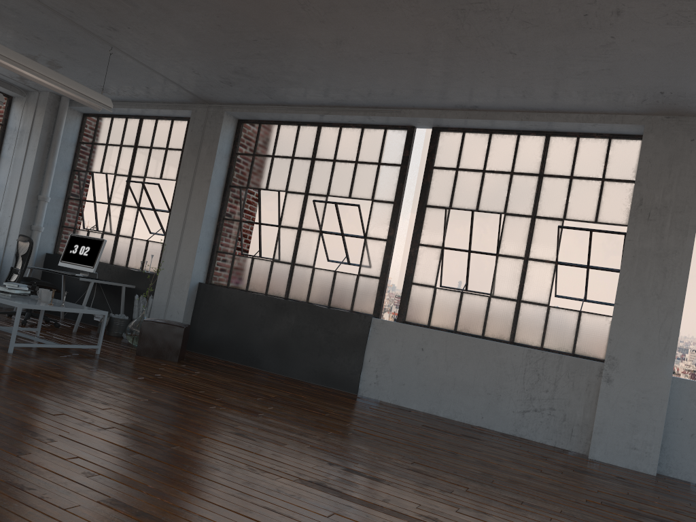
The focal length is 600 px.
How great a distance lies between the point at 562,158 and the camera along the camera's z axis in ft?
20.7

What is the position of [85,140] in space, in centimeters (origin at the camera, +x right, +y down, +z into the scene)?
(-412, -216, 947)

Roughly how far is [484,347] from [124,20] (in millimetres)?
4826

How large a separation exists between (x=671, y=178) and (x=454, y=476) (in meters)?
3.55

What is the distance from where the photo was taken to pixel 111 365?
569cm

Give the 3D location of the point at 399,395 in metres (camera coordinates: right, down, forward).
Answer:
(0.57, 1.29, 6.59)

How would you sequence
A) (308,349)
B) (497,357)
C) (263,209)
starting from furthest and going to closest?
(263,209) > (308,349) > (497,357)

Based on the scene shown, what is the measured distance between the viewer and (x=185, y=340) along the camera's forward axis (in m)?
6.81

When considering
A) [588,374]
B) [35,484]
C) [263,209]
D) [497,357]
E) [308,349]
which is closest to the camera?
[35,484]

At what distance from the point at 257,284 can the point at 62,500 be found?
5.42 metres

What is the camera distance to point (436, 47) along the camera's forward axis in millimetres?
5115

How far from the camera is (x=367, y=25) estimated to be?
4959mm

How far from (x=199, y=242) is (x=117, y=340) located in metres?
1.59

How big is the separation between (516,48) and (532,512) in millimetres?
3505

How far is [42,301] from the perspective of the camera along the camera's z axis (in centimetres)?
587

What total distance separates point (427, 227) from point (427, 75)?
5.75 feet

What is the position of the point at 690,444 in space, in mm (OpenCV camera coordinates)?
(3058, 1490, 5373)

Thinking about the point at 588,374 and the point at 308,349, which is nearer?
the point at 588,374

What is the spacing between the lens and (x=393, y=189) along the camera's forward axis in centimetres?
708

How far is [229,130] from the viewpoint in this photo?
805cm

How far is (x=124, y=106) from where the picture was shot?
344 inches

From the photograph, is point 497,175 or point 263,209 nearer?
point 497,175

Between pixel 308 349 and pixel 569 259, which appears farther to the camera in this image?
pixel 308 349
